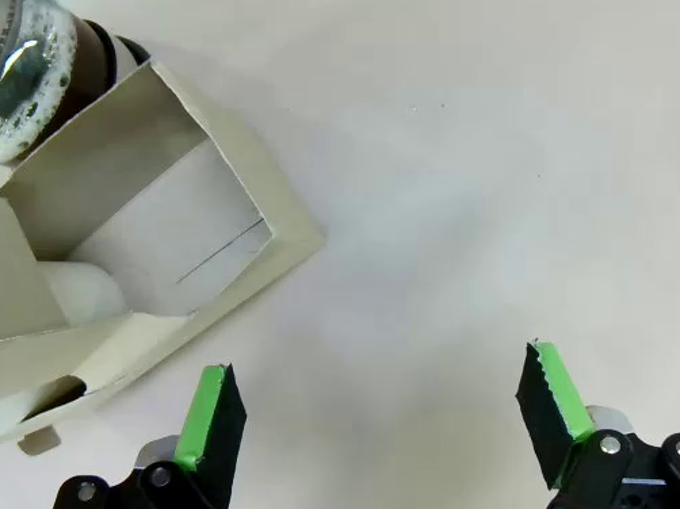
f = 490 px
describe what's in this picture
Two black gripper fingers with green edges are open over a pale surface, with an open cardboard container at the left and a shiny, speckled dark item partly in view at the top left.

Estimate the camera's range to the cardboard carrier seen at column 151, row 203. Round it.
Looks like 10 in.

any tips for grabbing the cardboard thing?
Pinch one of its thin upright walls gently so the card doesn't crush.

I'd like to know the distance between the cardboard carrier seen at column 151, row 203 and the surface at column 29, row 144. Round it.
It's about 3 in.

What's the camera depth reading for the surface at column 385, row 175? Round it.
I'd estimate 9 in.

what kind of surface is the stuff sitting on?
a plain, off-white surface

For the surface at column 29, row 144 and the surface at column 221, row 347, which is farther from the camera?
The surface at column 221, row 347 is the more distant one.

